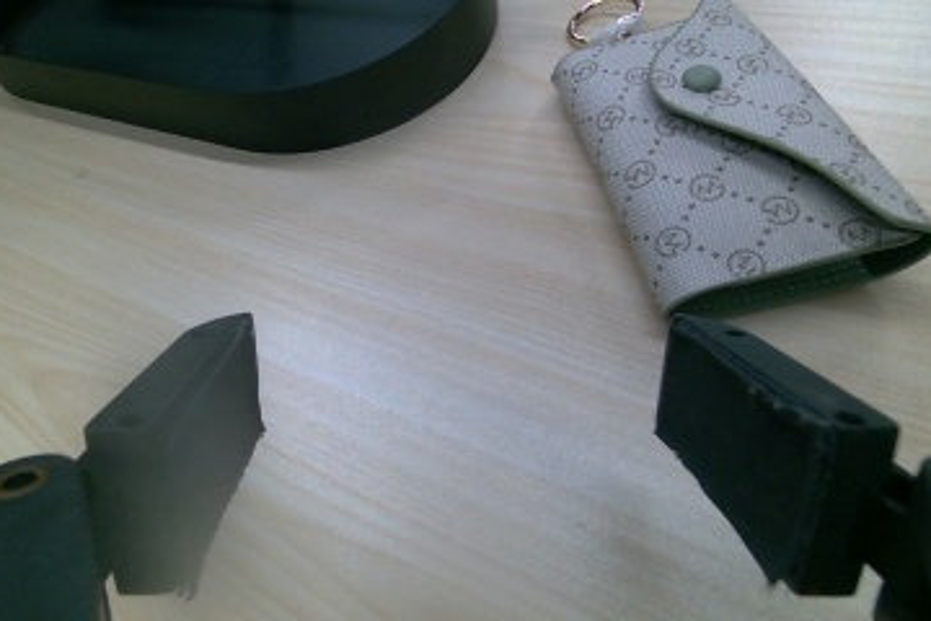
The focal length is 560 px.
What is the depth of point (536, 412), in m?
0.148
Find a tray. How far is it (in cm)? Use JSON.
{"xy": [249, 102], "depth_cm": 20.2}
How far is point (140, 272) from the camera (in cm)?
20.3
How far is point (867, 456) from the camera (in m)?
0.064
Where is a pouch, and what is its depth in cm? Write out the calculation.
Position in the image: (743, 195)
Edge pixels: (620, 213), (835, 111)
Apparent size = sqrt((835 - 620)^2 + (213 - 111)^2) = 238 px
Actual size ≈ 6.2 cm
Depth = focal length * actual size / apparent size = 560 * 6.2 / 238 = 14.6 cm
